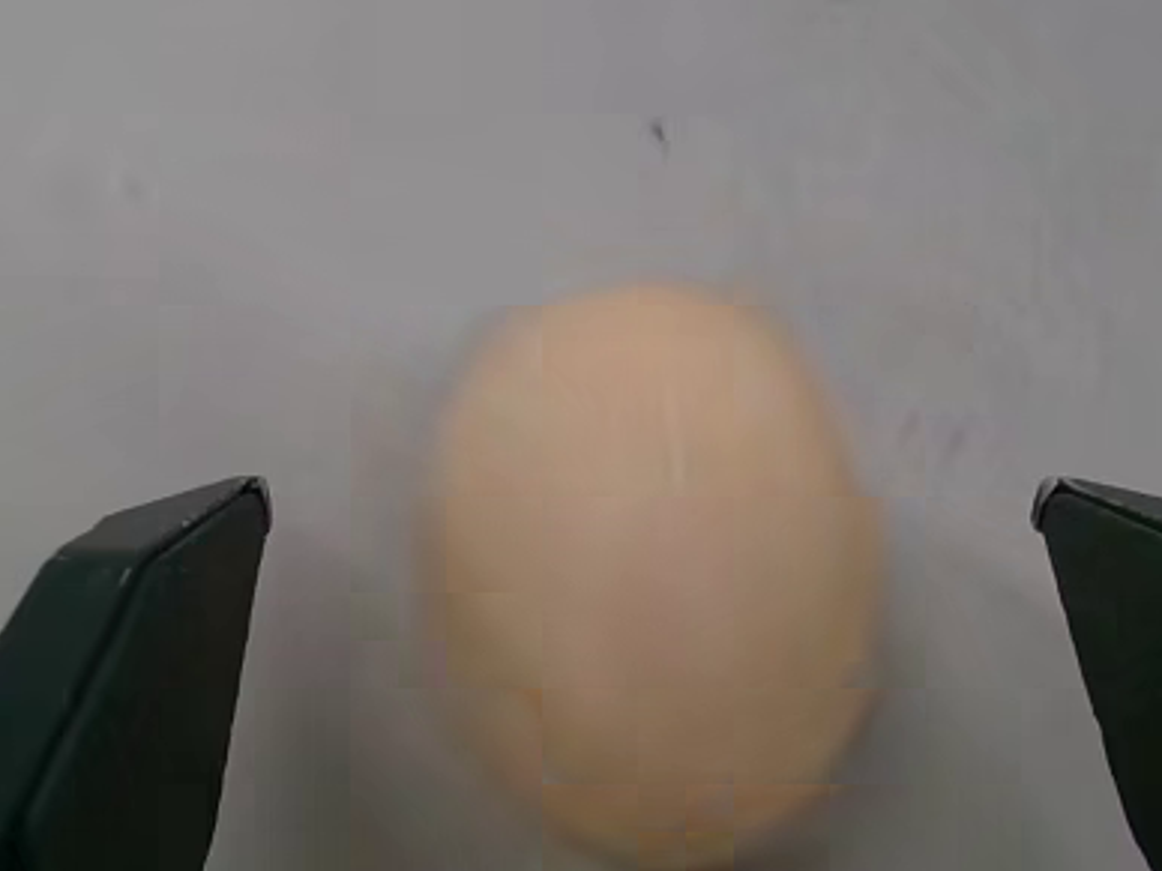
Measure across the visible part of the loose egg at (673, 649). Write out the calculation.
True span ≈ 4.9 cm
Edges: (582, 293), (728, 865)
Span in the image = √((728 − 582)² + (865 − 293)²) = 590 px
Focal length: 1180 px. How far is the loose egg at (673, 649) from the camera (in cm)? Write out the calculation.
Distance from the camera = focal length × true span ÷ span in the image = 1180 × 4.9 ÷ 590 = 9.8 cm
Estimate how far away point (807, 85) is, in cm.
14.5
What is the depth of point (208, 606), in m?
0.085
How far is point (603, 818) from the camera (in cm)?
9.0
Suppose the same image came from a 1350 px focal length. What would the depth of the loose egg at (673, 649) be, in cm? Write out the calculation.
Distance from the camera = focal length × true span ÷ span in the image = 1350 × 4.9 ÷ 590 = 11.2 cm
